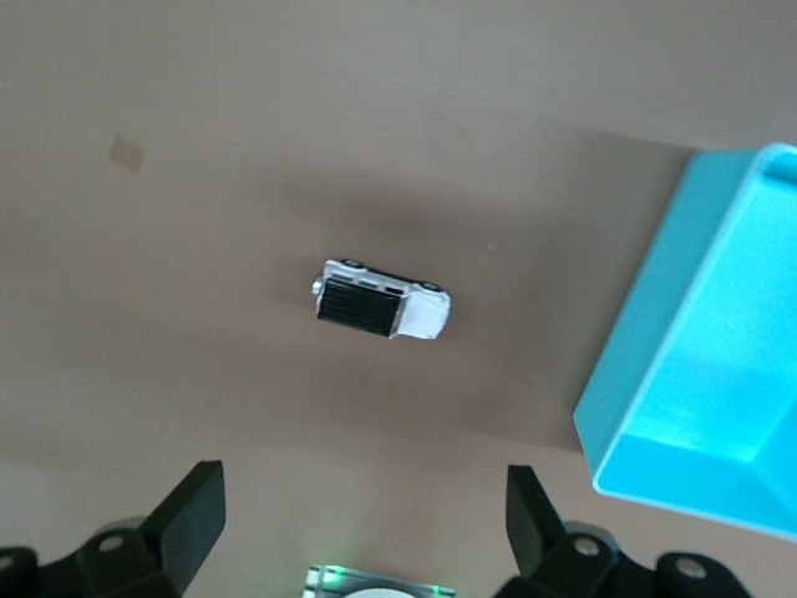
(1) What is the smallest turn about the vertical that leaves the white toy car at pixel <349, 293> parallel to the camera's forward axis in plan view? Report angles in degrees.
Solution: 79
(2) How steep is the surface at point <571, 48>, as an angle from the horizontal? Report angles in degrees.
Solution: 0
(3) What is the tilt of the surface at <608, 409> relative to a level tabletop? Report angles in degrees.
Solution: 85
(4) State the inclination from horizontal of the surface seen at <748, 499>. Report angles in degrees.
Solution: 87
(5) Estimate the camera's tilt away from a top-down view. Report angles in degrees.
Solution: 21
